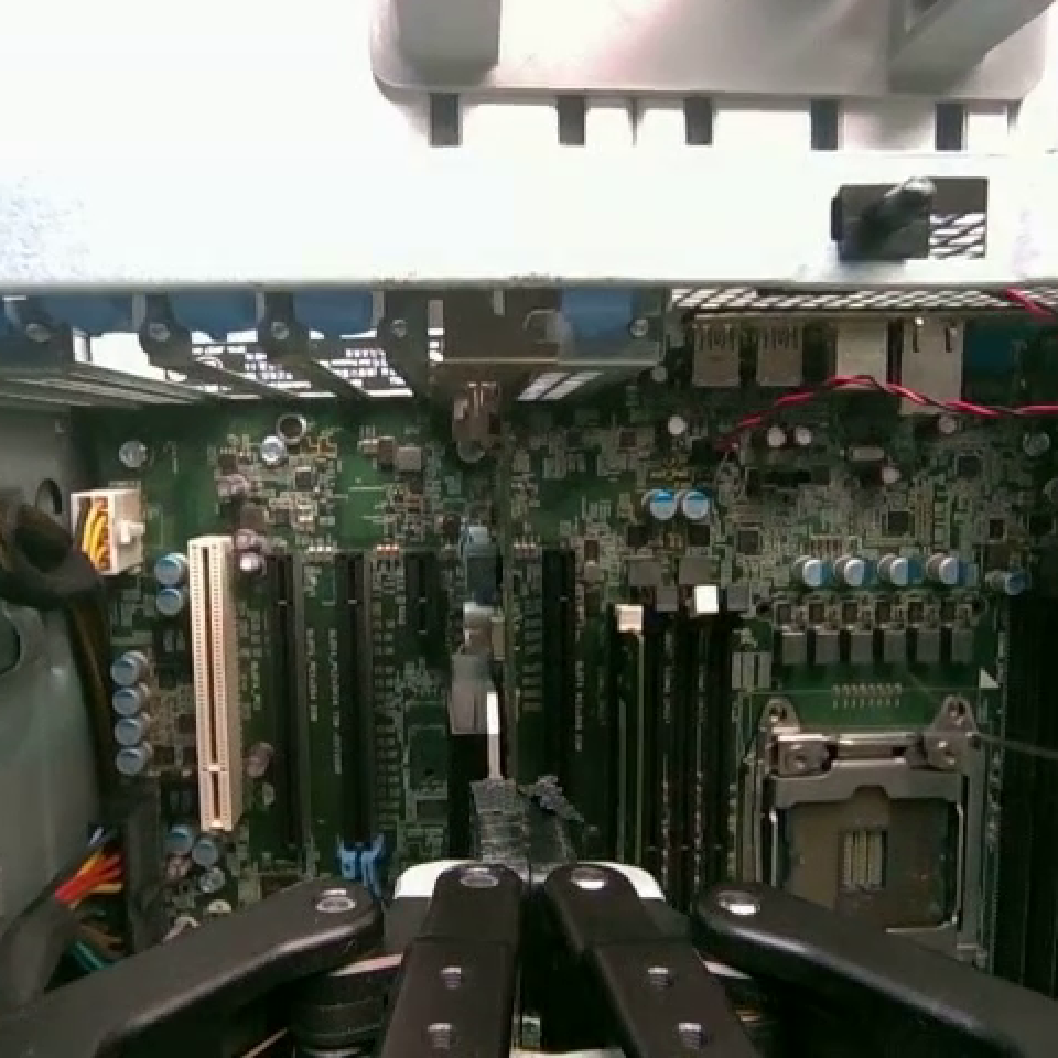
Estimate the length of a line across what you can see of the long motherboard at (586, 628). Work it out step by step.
Real size ≈ 27.4 cm
Edges: (113, 605), (1009, 649)
Size in pixels = √((1009 − 113)² + (649 − 605)²) = 897 px
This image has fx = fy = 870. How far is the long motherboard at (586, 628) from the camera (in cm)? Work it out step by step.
Depth = focal length × real size ÷ size in pixels = 870 × 27.4 ÷ 897 = 26.6 cm
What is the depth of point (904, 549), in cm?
26.2
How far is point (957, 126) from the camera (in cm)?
26.9
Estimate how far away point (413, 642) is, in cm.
26.2
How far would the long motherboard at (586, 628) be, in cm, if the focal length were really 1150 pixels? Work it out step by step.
Depth = focal length × real size ÷ size in pixels = 1150 × 27.4 ÷ 897 = 35.1 cm
